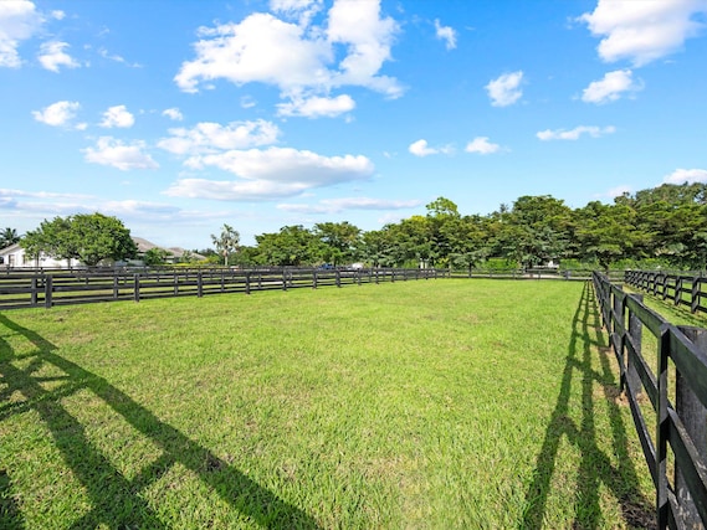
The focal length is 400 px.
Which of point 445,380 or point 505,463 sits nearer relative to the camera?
point 505,463

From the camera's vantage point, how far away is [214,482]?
2749 millimetres

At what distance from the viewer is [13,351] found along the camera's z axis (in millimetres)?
6173

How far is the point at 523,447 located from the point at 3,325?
10.0m

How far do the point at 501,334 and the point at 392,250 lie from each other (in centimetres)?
4820

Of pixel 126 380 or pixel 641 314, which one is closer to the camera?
pixel 641 314

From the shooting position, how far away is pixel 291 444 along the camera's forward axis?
3.27m

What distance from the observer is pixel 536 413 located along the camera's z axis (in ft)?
12.6

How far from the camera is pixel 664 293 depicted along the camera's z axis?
14076 mm

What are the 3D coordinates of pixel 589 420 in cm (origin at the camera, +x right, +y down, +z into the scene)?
(221, 145, 369)

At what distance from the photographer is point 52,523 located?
2.38 metres

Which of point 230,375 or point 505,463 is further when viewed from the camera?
point 230,375

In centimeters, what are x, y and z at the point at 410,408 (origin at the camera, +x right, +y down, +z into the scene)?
(58, 145, 399)

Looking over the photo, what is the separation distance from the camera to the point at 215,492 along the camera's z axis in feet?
8.66

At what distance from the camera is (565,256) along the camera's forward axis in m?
46.5

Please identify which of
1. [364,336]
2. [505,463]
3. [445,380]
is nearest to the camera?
[505,463]

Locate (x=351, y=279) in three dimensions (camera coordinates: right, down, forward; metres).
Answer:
(-0.14, 0.95, 24.85)

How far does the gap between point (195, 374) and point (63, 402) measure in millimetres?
1411

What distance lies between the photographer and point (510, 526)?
2294 mm

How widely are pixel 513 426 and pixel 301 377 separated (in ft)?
8.38

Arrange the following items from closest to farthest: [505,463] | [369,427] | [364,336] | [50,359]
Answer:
[505,463]
[369,427]
[50,359]
[364,336]

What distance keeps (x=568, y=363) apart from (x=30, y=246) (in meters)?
60.4

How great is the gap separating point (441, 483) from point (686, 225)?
4996 cm
